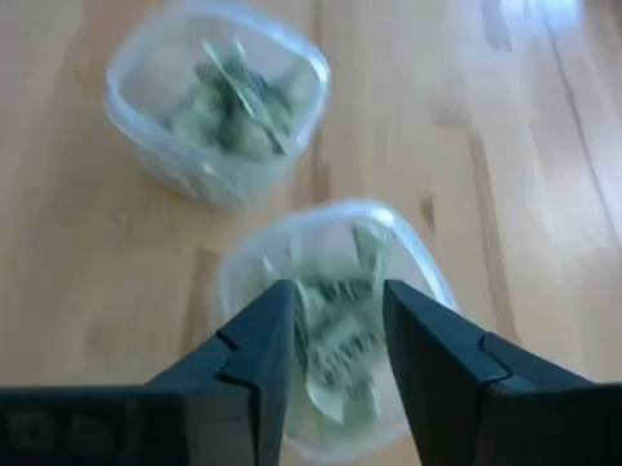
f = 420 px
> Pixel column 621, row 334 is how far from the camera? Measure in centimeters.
Looks like 25.3 cm.
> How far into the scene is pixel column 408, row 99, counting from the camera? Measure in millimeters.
Approximately 287 mm.
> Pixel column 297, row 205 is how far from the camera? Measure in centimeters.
That's 22.8 cm.
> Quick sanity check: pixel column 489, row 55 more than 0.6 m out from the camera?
Nope.
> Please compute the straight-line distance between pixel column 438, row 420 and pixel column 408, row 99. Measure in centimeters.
~25.0 cm
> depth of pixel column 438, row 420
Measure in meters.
Somewhere near 0.075 m.
